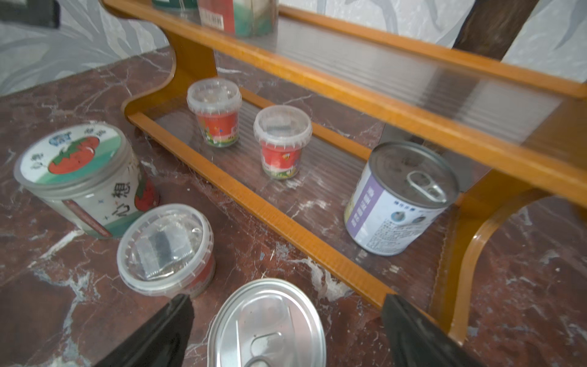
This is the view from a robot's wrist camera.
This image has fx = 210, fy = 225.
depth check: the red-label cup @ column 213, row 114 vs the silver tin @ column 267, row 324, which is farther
Of the red-label cup @ column 213, row 114 and the silver tin @ column 267, row 324, the one with the larger depth is the red-label cup.
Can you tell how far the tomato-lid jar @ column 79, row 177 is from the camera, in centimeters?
The depth of the tomato-lid jar @ column 79, row 177 is 17.4 cm.
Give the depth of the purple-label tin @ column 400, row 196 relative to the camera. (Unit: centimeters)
The depth of the purple-label tin @ column 400, row 196 is 16.2 cm.
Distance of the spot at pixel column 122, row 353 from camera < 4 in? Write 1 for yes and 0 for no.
1
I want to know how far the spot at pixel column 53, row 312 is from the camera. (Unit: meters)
Relative to the camera, the spot at pixel column 53, row 312 sits at a depth of 0.186 m.
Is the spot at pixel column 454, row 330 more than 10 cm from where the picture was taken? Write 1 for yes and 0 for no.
1
